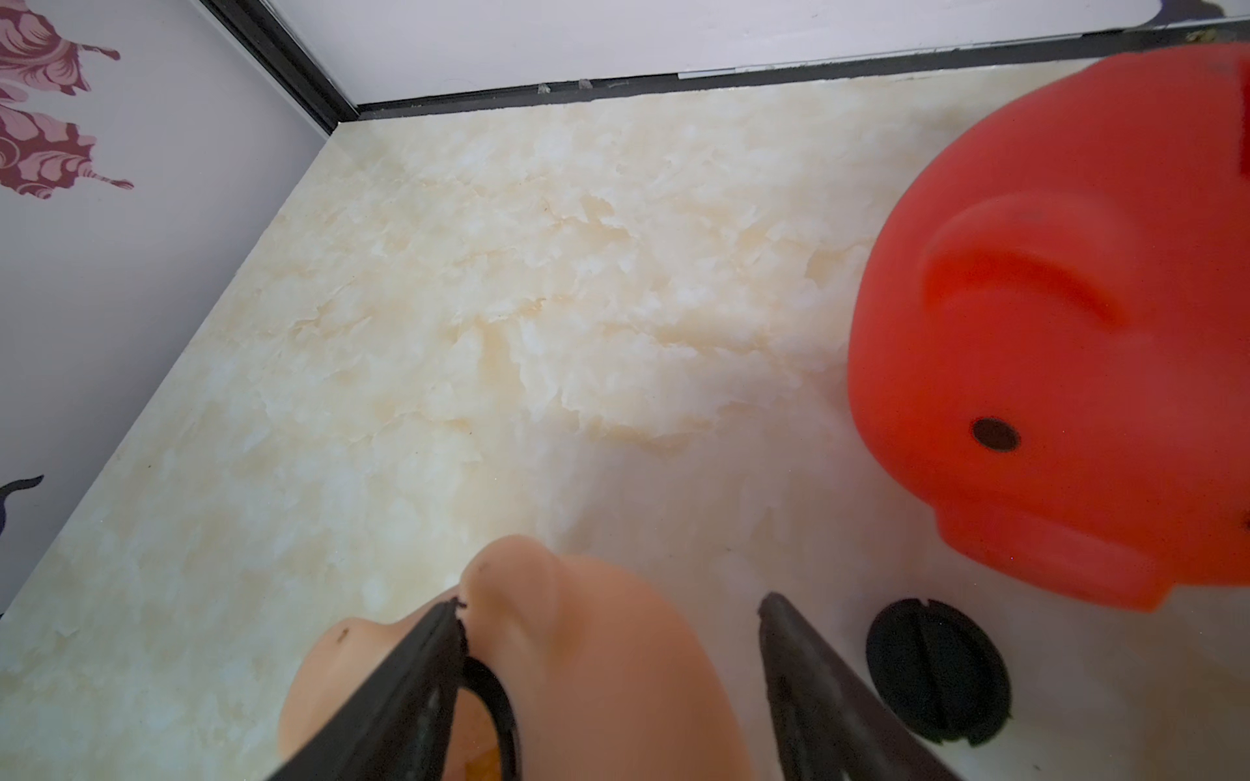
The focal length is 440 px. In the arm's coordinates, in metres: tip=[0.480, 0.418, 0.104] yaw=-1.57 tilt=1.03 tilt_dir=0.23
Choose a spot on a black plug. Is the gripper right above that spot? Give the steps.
Black plug: pixel (937, 670)
Going straight down, the gripper lands at: (611, 625)
Gap right in the picture ≈ 0.076 m
Gap up in the picture ≈ -0.009 m
Picture right, in the arm's axes = (cos(yaw), sin(yaw)) = (cos(-1.57), sin(-1.57)) = (0.001, -1.000)
Picture up, in the arm's axes = (-sin(yaw), cos(yaw)) = (1.000, 0.001)
Move = gap right * picture right + gap up * picture up = 0.076 * (0.001, -1.000) + (-0.009) * (1.000, 0.001) = (-0.009, -0.076) m
Target = tip + move = (0.480, 0.418) + (-0.009, -0.076) = (0.471, 0.342) m
Distance to move = sqrt((-0.009)^2 + (-0.076)^2) = 0.077 m
Lined up (within 0.02 m)? 0.077 >= 0.02, so no
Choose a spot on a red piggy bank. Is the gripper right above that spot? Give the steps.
Red piggy bank: pixel (1055, 379)
Going straight down, the gripper lands at: (611, 625)
Gap right in the picture ≈ 0.090 m
Gap up in the picture ≈ 0.037 m
Picture right, in the arm's axes = (cos(yaw), sin(yaw)) = (cos(-1.57), sin(-1.57)) = (0.001, -1.000)
Picture up, in the arm's axes = (-sin(yaw), cos(yaw)) = (1.000, 0.001)
Move = gap right * picture right + gap up * picture up = 0.090 * (0.001, -1.000) + 0.037 * (1.000, 0.001) = (0.037, -0.090) m
Target = tip + move = (0.480, 0.418) + (0.037, -0.090) = (0.517, 0.328) m
Distance to move = sqrt(0.037^2 + (-0.090)^2) = 0.097 m
Lined up (within 0.02 m)? 0.097 >= 0.02, so no
